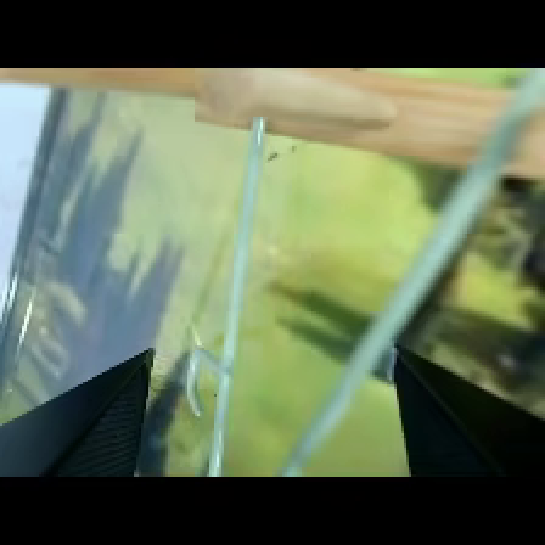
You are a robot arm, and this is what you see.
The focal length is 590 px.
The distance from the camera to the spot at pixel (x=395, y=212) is 171mm.
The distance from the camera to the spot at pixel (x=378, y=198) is 173mm.
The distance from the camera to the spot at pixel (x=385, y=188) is 171mm.
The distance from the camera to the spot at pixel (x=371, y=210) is 175mm.
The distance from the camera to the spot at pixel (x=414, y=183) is 167mm.
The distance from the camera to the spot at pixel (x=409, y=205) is 169mm.
